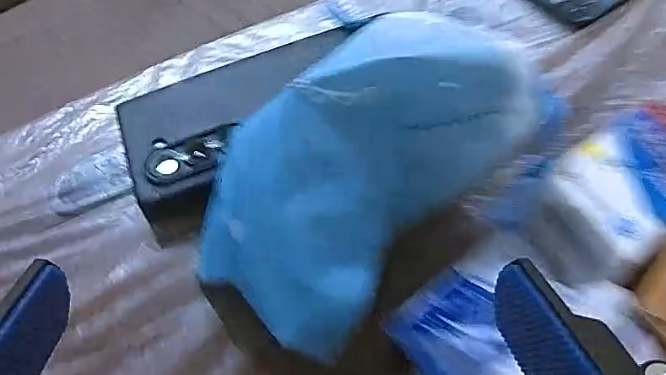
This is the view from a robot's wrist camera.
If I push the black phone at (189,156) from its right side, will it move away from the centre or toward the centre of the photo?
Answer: away from the centre
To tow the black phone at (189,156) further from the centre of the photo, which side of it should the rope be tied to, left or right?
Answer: left
